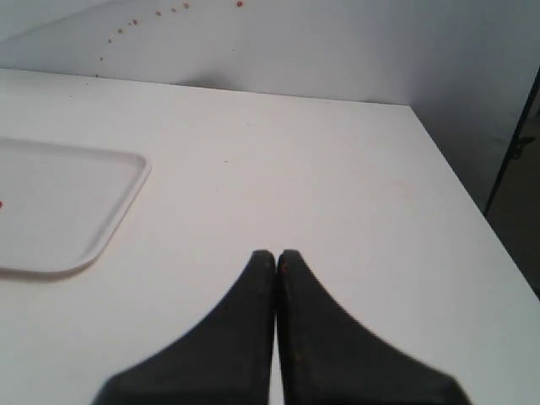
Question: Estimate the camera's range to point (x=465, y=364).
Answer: 29.8 cm.

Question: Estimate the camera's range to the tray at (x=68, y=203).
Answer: 41.6 cm.

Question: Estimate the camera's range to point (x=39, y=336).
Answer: 28.7 cm.

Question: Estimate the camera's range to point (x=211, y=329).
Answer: 7.5 cm.

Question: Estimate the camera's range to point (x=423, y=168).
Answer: 54.8 cm.

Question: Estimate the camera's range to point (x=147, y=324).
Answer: 30.3 cm.

